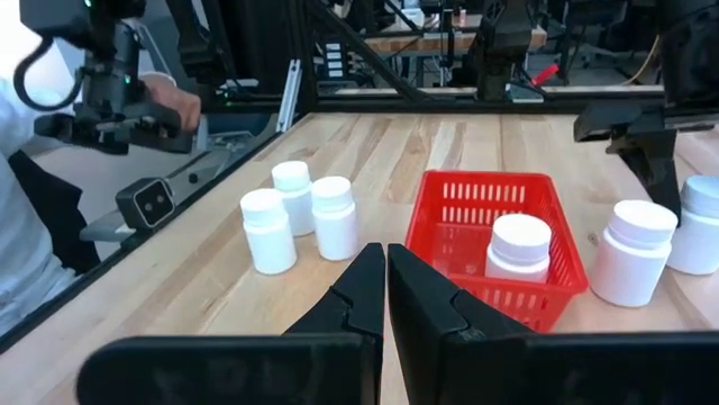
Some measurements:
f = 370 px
Sharing only one half of the picture, right or left, which half would mostly leave out the pill bottle located at (635, 242)?
left
If something moved straight from the lens to each object at the same pace, which trip, to the pill bottle located at (635, 242) or the cap located at (290, 172), would be slower?
the cap
To separate the pill bottle located at (635, 242) from the cap located at (290, 172) by inserting the gripper between them, on which side of the pill bottle located at (635, 242) does it enter in the image, left or right?
left
